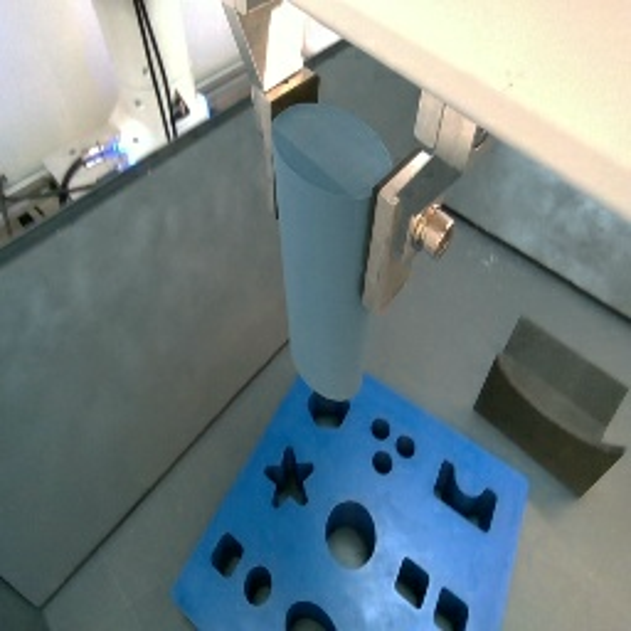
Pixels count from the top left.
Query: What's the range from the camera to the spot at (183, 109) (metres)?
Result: 0.571m
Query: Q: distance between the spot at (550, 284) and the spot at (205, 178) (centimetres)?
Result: 47.9cm
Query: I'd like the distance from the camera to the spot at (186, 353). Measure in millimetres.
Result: 422mm
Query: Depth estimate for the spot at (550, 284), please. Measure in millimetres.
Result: 542mm
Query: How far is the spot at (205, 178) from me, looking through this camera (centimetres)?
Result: 44.1cm
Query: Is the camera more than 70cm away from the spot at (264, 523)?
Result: no
